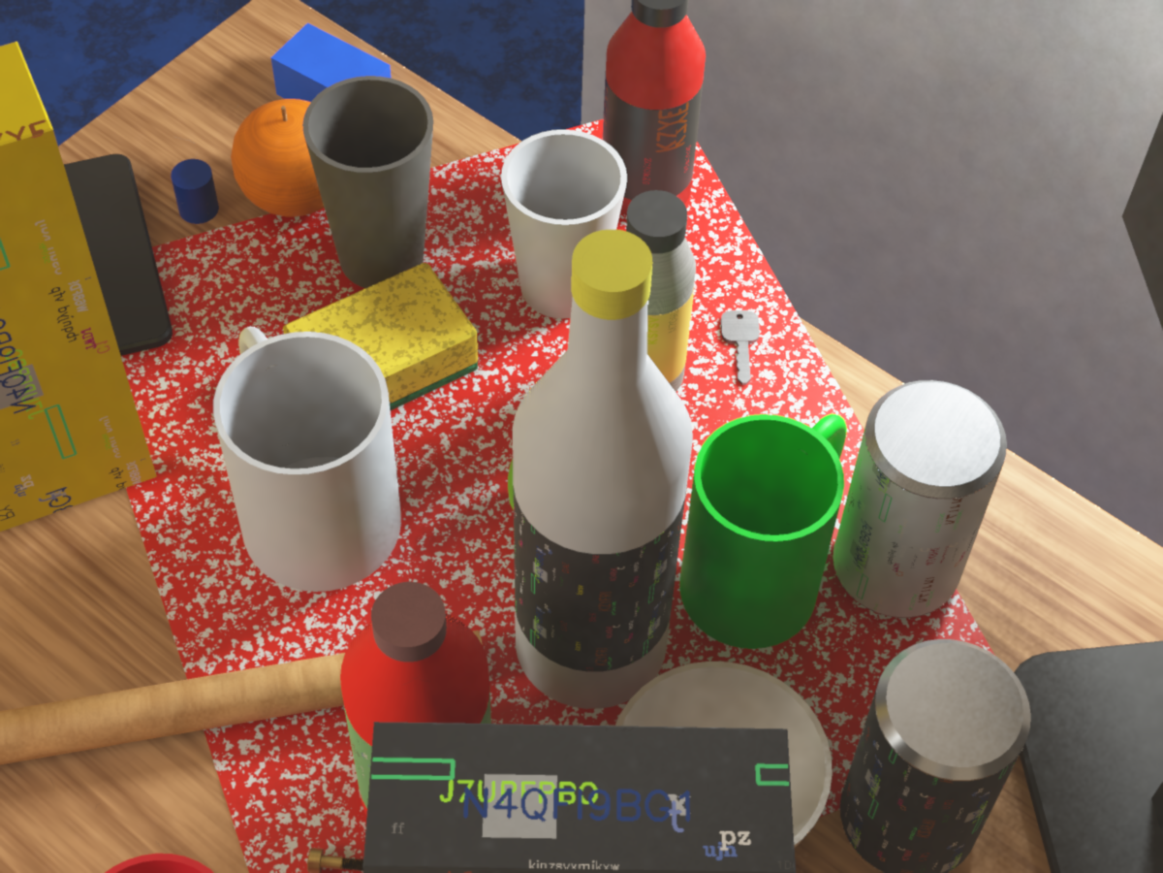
depth at the cup at (561,192) ... 106.3 cm
the bottle at (599,491) camera depth ... 78.5 cm
the key at (740,338) ↔ the bottle at (599,491) distance ... 30.5 cm
